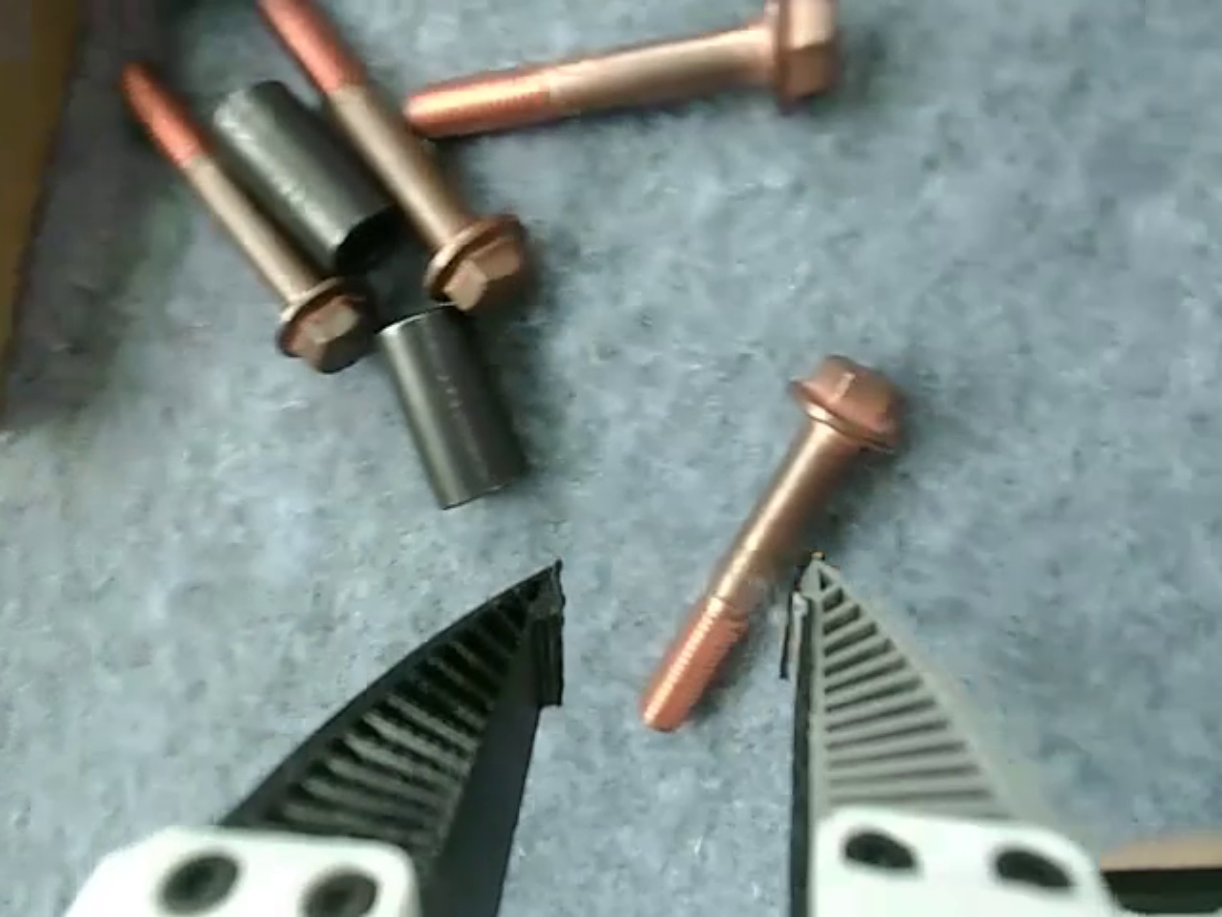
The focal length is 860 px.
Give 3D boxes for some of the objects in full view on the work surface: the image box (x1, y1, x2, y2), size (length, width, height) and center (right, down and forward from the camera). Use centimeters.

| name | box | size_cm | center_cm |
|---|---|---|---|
| copper flange bolt | [642, 355, 899, 732] | [7.5, 1.6, 1.6] | [2.4, 1.7, 15.0] |
| black metal cylinder | [212, 80, 403, 275] | [3.7, 1.8, 1.5] | [-5.4, -5.1, 15.9] |
| copper flange bolt | [122, 63, 372, 373] | [7.3, 1.6, 1.7] | [-7.2, -4.6, 16.3] |

